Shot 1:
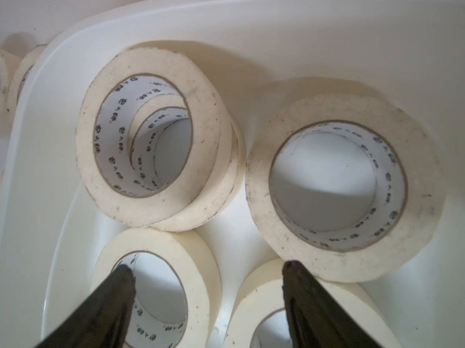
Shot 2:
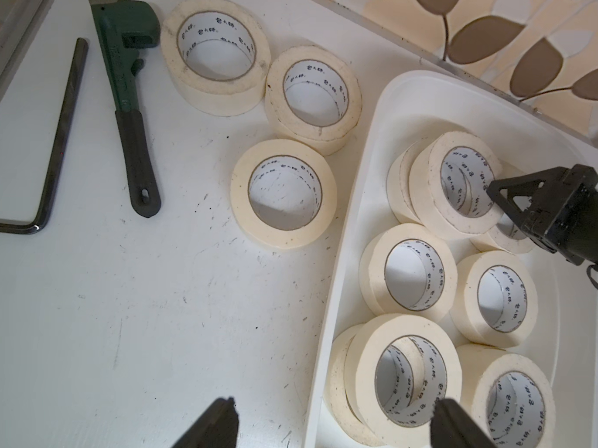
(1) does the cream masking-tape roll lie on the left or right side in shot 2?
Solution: left
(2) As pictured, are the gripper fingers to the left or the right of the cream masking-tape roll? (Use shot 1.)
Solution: left
